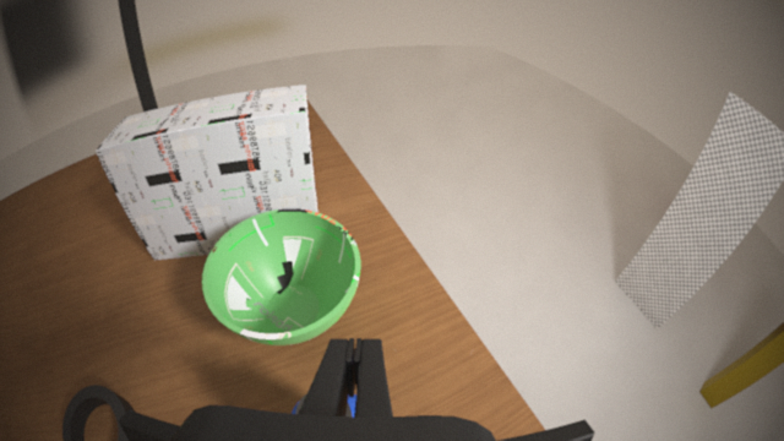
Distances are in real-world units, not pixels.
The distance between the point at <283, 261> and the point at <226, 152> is 14 centimetres.
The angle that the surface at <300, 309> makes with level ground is 0°.
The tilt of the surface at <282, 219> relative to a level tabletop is 79°.
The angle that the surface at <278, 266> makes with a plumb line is 38°.
